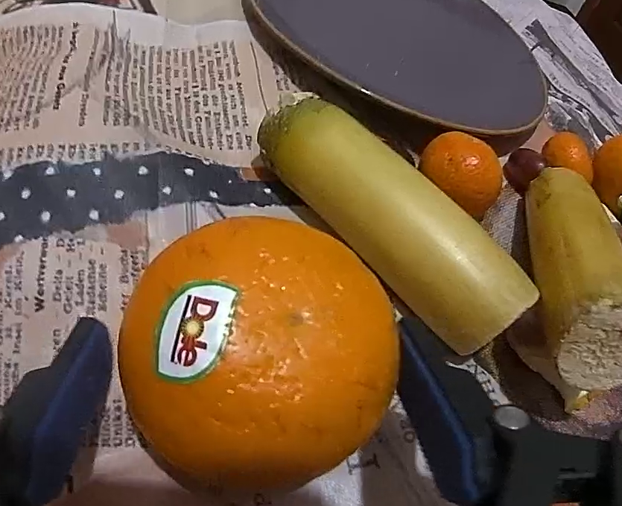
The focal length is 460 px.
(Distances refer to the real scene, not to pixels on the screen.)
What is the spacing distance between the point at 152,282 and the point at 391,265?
8.2 centimetres

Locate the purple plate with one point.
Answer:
(391,38)

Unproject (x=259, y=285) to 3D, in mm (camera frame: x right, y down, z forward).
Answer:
(-10, 6, 89)

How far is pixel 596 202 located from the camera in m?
0.159

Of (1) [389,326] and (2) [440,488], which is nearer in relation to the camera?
(2) [440,488]

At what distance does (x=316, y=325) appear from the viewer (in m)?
0.089

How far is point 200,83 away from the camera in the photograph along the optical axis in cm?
18.7

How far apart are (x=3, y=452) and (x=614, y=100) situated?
1.580ft

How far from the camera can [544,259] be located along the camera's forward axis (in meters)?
0.147

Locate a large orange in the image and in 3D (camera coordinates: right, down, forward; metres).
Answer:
(272, 314), at (-0.007, 0.012, 0.086)

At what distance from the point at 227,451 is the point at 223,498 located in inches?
1.48

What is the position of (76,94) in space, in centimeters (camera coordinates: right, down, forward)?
(-9.0, -6.0, 15.3)

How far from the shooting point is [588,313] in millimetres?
112

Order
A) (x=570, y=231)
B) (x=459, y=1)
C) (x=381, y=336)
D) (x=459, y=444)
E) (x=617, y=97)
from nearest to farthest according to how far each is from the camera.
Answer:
1. (x=459, y=444)
2. (x=381, y=336)
3. (x=570, y=231)
4. (x=459, y=1)
5. (x=617, y=97)

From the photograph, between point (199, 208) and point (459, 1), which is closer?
point (199, 208)

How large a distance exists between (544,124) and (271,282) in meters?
0.235

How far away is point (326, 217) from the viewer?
159 millimetres

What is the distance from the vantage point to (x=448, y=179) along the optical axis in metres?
0.174

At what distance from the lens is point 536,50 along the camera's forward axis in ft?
1.016
